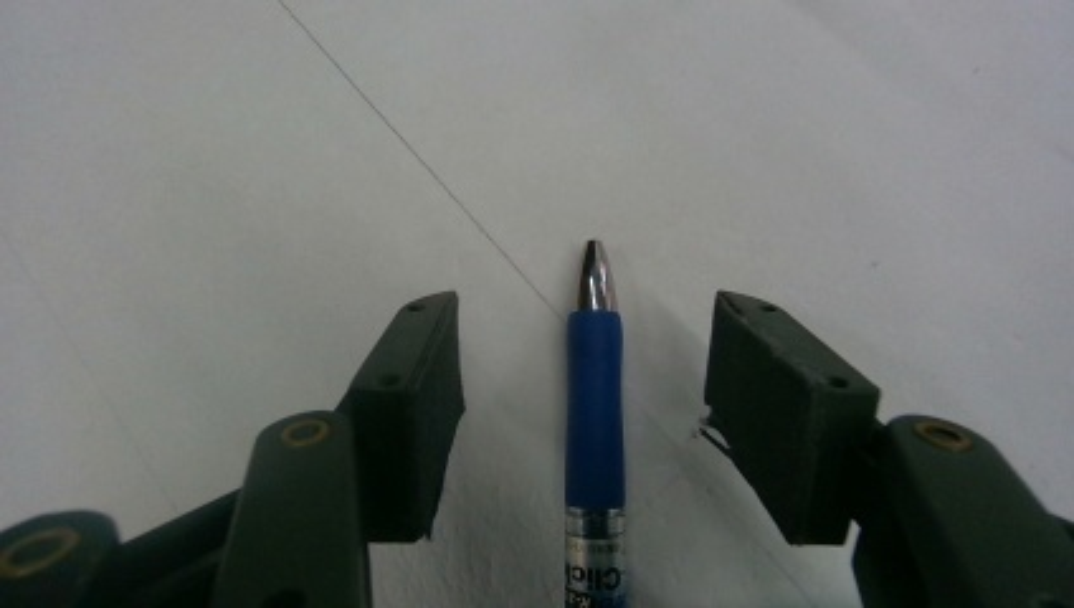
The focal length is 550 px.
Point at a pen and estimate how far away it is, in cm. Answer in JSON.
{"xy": [593, 325], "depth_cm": 11.0}
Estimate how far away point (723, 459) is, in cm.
11.4
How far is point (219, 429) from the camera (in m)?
0.122
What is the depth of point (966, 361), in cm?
11.4
